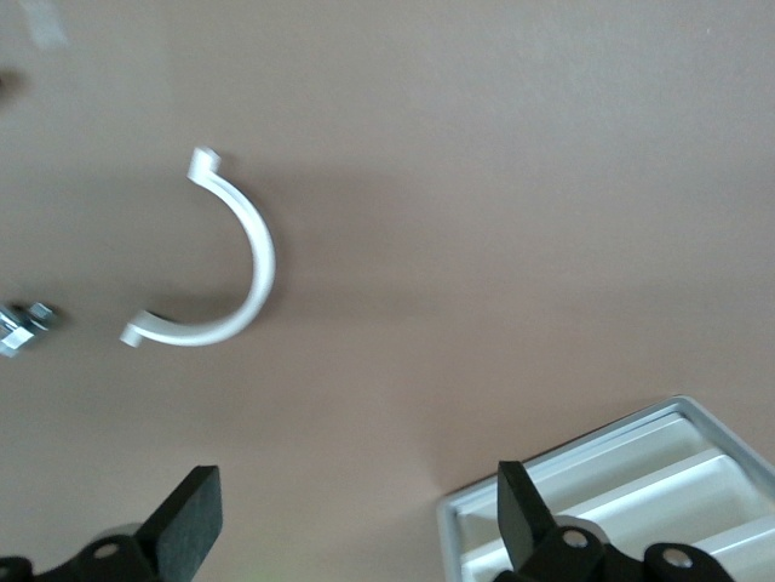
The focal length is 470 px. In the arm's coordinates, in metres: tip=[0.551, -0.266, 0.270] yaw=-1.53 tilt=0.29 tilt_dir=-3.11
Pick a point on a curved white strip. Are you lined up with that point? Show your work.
Curved white strip: pixel (149, 326)
Spot straight below the gripper: (378, 251)
Gap right in the picture ≈ -0.214 m
Gap up in the picture ≈ -0.061 m
Picture right, in the arm's axes = (cos(yaw), sin(yaw)) = (cos(-1.53), sin(-1.53)) = (0.041, -0.999)
Picture up, in the arm's axes = (-sin(yaw), cos(yaw)) = (0.999, 0.041)
Move = gap right × picture right + gap up × picture up = -0.214 × (0.041, -0.999) + (-0.061) × (0.999, 0.041) = (-0.070, 0.211) m
Target = tip + move = (0.551, -0.266) + (-0.070, 0.211) = (0.481, -0.055) m
Length of the move = √((-0.070)² + 0.211²) = 0.222 m
Lined up (within 0.02 m)? 0.222 ≥ 0.02, so no
